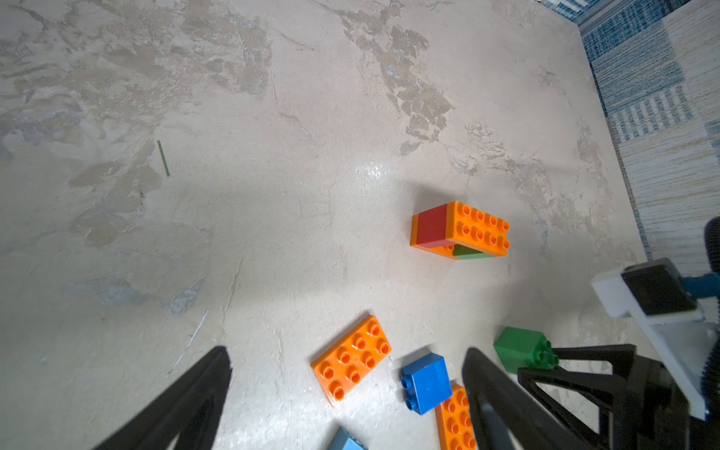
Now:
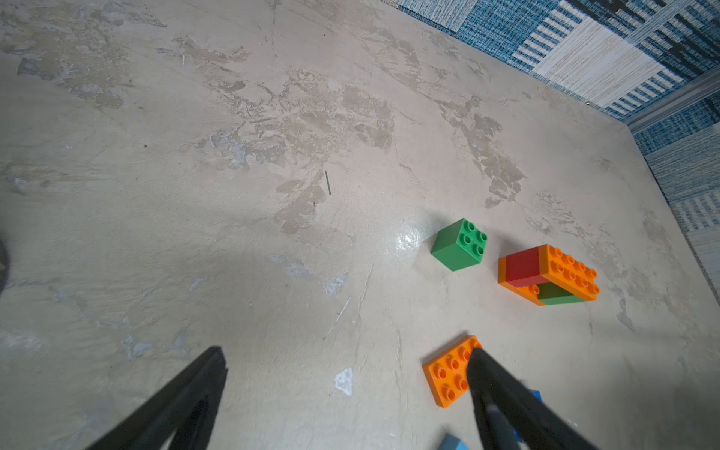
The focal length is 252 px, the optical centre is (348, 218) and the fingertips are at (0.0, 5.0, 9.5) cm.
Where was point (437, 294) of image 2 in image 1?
[332, 277]
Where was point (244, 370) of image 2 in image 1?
[43, 447]
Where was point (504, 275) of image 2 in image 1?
[416, 237]
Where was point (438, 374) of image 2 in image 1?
[324, 375]
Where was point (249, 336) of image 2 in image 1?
[45, 402]
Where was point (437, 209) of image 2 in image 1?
[334, 168]
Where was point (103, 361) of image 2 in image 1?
out of view
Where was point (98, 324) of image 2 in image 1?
out of view
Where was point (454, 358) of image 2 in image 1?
[345, 351]
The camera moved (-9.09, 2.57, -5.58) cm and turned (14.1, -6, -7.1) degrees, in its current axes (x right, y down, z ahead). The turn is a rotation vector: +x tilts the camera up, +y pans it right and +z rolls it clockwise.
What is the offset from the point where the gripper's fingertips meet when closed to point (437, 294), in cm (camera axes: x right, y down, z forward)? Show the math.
In image 1: (332, 277)
Lens distortion: small
Corrected for the turn = (332, 277) rotated by (-14.1, 6, 7.1) degrees = (346, 346)
Disparity in x = 346 - 437 = -91 px
Pixels from centre = 346 - 348 = -2 px
Depth = (focal length × move right - pixels from centre × move ahead) / disparity = (252 × (-9.09) - (-2) × (-5.58)) / (-91) = (-2290.68 - 11.16) / (-91) = -2301.84 / (-91) = 25.3 cm
Right of the camera ≈ 8.9 cm
Down from the camera ≈ 7.2 cm
From the fingertips = (right, down, depth) - fingertips = (8.9, 7.2, 25.3) - (0.0, 5.0, 9.5) = (8.9, 2.2, 15.8) cm
Is that point where the fingertips would close? no
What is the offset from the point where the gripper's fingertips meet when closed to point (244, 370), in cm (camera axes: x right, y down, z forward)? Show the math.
In image 1: (43, 447)
Lens distortion: small
Corrected for the turn = (43, 447) rotated by (-14.1, 6, 7.1) degrees = (1, 498)
Disparity in x = 1 - 244 = -243 px
Pixels from centre = 1 - 348 = -347 px
Depth = (focal length × move right - pixels from centre × move ahead) / disparity = (252 × (-9.09) - (-347) × (-5.58)) / (-243) = (-2290.68 - 1936.26) / (-243) = -4226.94 / (-243) = 17.4 cm
Right of the camera ≈ -7.2 cm
Down from the camera ≈ 9.8 cm
From the fingertips = (right, down, depth) - fingertips = (-7.2, 9.8, 17.4) - (0.0, 5.0, 9.5) = (-7.2, 4.8, 7.9) cm
Is that point where the fingertips would close? no
